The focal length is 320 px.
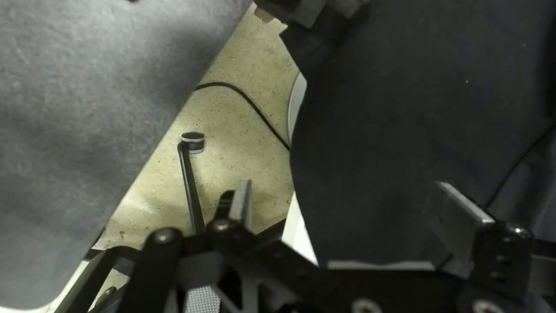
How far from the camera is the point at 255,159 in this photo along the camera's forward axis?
1134 millimetres

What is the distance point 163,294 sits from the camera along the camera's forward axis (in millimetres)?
84

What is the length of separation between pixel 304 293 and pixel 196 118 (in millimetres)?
1009

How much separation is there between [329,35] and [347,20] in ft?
0.034

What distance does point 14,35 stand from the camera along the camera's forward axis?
5.03 inches

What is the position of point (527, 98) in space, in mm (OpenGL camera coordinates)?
(138, 33, -177)

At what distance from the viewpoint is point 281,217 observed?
1242 mm

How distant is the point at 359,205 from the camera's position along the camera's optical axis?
0.183 meters

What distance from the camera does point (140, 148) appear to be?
15.1 centimetres

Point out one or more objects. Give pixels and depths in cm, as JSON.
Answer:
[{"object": "dark robot bench", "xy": [87, 130], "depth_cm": 14.5}]

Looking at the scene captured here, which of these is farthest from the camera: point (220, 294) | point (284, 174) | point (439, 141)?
point (284, 174)

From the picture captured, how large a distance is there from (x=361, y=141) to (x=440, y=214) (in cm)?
5.2

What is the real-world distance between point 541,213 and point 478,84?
0.092 metres

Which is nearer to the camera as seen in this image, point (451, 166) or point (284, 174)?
point (451, 166)

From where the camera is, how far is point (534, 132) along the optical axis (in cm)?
18.5

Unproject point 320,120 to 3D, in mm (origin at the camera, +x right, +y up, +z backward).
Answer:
(22, 20, -170)

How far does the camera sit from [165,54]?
0.139m

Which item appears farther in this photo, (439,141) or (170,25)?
(439,141)
